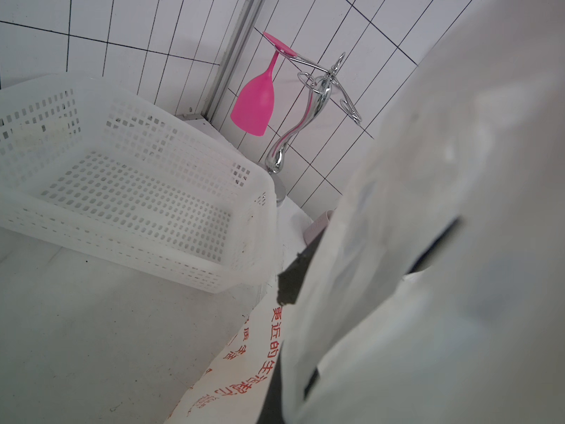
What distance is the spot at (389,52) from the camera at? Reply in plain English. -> The camera's distance to the spot at (389,52) comes out to 0.533 meters.
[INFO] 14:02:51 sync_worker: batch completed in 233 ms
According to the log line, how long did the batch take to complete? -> 233 ms
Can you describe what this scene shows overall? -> A pale surface stands in front of white tiled walls, with a container full of small holes resting on it and a glass-shaped item hanging from a shiny metal rack. A whitish plastic bag fills much of the right side, close to the camera.
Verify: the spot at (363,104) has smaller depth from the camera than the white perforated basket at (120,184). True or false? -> false
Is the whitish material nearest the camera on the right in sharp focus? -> No, it looks blurry.
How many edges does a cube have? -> 12 edges
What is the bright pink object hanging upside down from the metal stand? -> It is a stemmed goblet, like a wine glass.
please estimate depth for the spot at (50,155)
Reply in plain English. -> The range from the camera to the spot at (50,155) is 0.330 meters.
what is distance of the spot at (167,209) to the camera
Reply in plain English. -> The spot at (167,209) appears at a camera distance of 0.421 meters.
